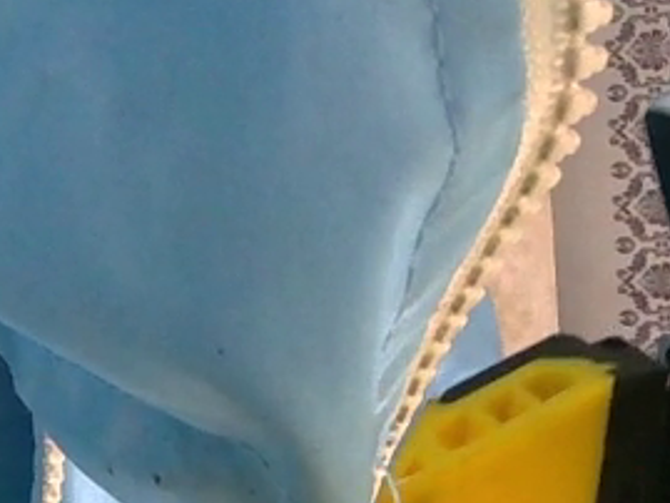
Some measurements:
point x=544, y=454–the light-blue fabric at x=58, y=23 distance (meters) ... 0.153
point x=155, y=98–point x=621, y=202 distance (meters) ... 0.718
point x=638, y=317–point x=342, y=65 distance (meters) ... 0.743
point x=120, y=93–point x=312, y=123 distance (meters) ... 0.018
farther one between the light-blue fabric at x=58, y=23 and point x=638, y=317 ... point x=638, y=317
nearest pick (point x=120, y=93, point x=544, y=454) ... point x=120, y=93
